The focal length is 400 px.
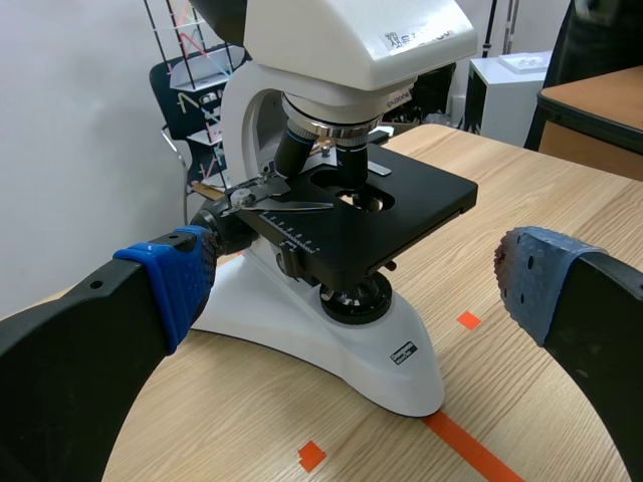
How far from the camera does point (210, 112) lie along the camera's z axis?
1.25 metres

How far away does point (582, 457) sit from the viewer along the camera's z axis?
309 mm

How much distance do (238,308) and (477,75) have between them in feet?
6.43

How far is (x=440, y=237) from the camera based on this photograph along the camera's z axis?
54.9cm

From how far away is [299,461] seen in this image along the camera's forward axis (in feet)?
1.07

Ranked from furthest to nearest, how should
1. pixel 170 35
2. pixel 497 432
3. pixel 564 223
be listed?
pixel 170 35, pixel 564 223, pixel 497 432

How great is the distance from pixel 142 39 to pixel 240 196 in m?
1.38

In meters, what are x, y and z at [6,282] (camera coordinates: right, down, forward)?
(-0.837, 0.091, 1.028)

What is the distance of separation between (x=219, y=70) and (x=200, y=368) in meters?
1.00

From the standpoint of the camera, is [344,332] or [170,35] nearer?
[344,332]

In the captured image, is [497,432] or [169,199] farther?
[169,199]

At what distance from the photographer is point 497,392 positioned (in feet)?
1.17

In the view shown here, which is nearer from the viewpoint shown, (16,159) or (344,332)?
(344,332)

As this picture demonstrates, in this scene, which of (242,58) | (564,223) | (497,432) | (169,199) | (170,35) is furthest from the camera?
(169,199)

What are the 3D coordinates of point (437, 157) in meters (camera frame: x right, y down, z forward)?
(0.212, -0.172, 0.744)

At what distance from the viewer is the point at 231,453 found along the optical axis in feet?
1.10

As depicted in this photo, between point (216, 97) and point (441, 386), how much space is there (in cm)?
108.3

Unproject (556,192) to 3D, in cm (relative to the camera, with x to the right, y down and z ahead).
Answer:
(36.4, -8.8, 61.8)

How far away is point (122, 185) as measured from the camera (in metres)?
1.37

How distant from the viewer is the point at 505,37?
224.6cm

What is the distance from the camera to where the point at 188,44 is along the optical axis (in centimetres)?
110.1

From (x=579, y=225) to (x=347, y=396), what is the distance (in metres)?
0.41

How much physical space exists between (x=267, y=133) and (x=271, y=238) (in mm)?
109
